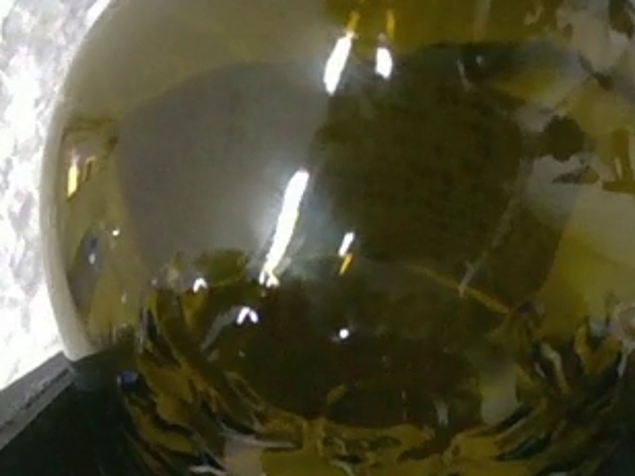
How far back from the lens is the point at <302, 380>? approximately 0.08m
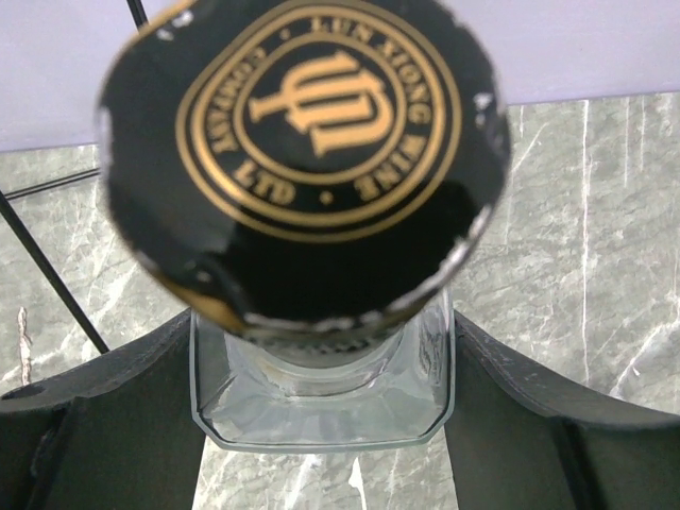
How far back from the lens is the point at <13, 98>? approximately 0.29m
